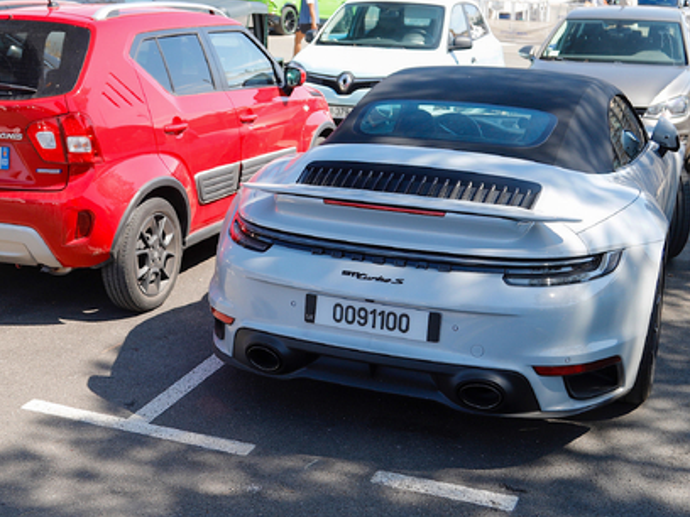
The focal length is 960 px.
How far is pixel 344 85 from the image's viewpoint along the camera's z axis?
803cm

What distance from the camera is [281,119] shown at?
686 cm

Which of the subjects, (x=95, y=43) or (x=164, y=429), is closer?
(x=164, y=429)

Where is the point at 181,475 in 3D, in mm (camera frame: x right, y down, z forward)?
(-637, 848, 3728)

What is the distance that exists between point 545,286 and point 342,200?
2.81 feet

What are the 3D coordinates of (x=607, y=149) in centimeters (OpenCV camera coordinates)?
(121, -50, 449)

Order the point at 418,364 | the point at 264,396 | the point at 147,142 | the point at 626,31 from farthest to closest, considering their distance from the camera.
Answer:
the point at 626,31, the point at 147,142, the point at 264,396, the point at 418,364

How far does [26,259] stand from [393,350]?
2.31m

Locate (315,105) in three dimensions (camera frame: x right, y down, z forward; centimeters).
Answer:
(-23, -119, 745)

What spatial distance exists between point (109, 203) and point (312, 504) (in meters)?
2.24

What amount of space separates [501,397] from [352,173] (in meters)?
1.11

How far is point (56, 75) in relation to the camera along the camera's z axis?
5.00 meters

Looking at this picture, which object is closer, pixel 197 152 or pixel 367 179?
pixel 367 179

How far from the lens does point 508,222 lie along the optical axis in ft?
12.1

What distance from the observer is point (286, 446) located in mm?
3996

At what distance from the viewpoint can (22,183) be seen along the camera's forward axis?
4.94 meters

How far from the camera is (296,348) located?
3.88 meters

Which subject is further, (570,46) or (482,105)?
(570,46)

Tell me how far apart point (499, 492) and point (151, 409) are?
1.61m

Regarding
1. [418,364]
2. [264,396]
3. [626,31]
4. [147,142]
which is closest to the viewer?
[418,364]

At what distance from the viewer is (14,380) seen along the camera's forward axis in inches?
180

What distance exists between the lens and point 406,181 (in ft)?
12.8

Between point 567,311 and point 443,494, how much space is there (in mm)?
828
